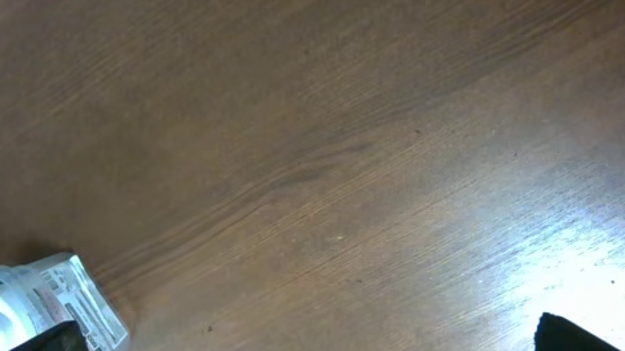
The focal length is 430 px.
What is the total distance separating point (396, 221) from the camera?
394 millimetres

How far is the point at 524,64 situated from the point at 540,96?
0.03m

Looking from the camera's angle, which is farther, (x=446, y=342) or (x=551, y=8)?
(x=446, y=342)

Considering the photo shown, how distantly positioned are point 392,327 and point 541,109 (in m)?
0.23

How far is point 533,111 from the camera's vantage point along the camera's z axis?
381 millimetres

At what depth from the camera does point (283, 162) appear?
1.284 feet

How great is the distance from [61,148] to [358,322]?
1.063ft

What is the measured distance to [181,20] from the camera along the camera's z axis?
0.38 meters

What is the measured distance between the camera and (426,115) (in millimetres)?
384

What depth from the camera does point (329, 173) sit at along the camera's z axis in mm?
391

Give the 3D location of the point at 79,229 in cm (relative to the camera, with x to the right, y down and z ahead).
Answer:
(-22.5, 5.2, 40.3)

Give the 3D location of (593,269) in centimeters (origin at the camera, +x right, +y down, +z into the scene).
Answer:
(25.2, 8.4, 39.3)

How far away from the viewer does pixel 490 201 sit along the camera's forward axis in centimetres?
38.9

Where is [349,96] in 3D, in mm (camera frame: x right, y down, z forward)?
(32, -69, 384)

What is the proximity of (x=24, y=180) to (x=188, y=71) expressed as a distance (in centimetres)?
19.2

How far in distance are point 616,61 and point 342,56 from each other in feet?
0.76

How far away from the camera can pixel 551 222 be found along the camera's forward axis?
390 millimetres

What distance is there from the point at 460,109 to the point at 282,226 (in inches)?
7.43

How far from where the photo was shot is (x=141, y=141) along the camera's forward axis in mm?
393
